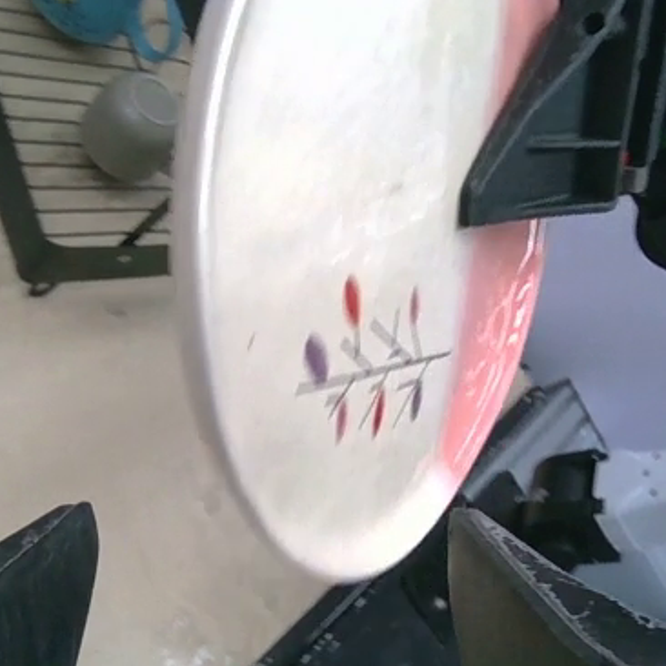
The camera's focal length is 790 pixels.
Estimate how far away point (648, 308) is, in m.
0.827
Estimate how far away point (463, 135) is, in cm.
24.3
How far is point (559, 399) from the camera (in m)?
0.892
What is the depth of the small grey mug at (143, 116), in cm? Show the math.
True size ~ 7.4 cm
Edge pixels: (95, 165), (170, 90)
Apparent size = sqrt((170 - 95)**2 + (165 - 90)**2) = 106 px
Depth = focal length * true size / apparent size = 790 * 7.4 / 106 = 55.2 cm
